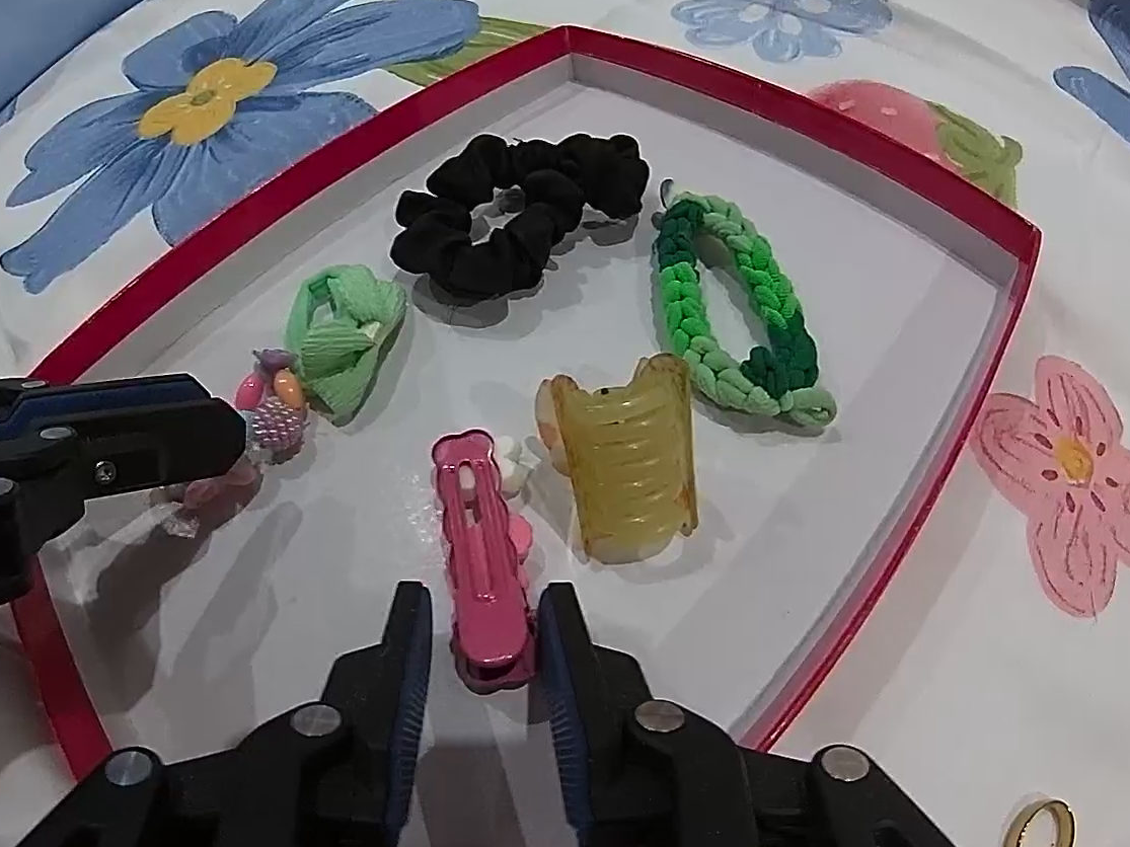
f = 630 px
Question: Tell me whether the pink hair clip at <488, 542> is left or right of the red-rimmed white tray at <167, 642> in the image.
Answer: Right.

Question: Which way across the photo must the black scrunchie be dragged so that it reaches the red-rimmed white tray at <167, 642>? Answer right or left.
Answer: Left.

Question: Does the red-rimmed white tray at <167, 642> need to move down or up in the image so that it reaches the black scrunchie?
Answer: Up.

Question: Is the 1.5 in opening of the gripper too small for the pink hair clip?
Answer: No.

